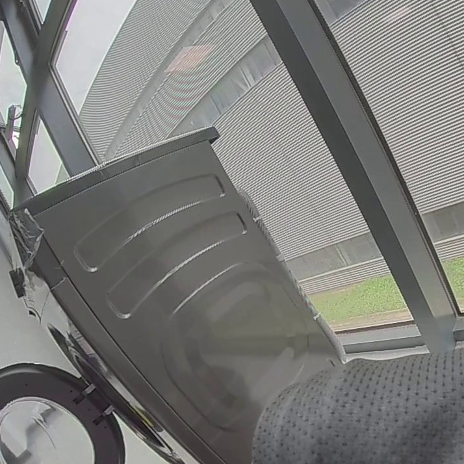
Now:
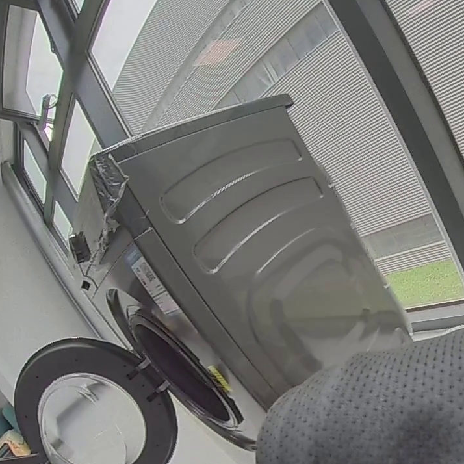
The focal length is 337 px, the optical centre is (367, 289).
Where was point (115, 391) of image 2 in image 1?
[63, 415]
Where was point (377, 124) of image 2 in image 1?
[318, 147]
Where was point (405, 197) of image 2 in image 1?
[347, 220]
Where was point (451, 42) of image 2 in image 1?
[390, 65]
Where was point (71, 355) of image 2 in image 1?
[21, 379]
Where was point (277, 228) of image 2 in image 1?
[195, 267]
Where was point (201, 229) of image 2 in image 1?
[115, 275]
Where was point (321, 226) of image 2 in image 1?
[243, 260]
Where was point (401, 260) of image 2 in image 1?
[348, 282]
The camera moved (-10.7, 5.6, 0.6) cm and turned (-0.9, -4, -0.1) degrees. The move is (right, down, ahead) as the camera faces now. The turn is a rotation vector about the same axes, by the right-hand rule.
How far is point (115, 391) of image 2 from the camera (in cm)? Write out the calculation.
Same point in image 1: (63, 415)
Lens distortion: too large to triangulate
Estimated depth ≈ 71.7 cm
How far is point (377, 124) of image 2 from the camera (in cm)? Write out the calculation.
Same point in image 1: (318, 147)
Lens distortion: too large to triangulate
Estimated depth ≈ 92.7 cm
